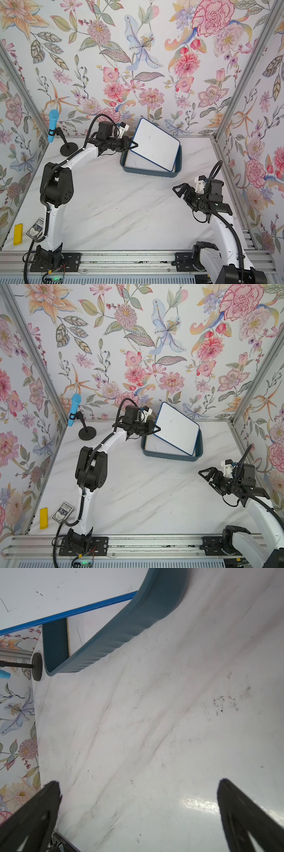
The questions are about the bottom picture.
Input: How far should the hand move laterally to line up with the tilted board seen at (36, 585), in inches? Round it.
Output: 5 inches left
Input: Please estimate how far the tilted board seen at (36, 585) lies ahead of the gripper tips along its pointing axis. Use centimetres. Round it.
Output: roughly 17 centimetres
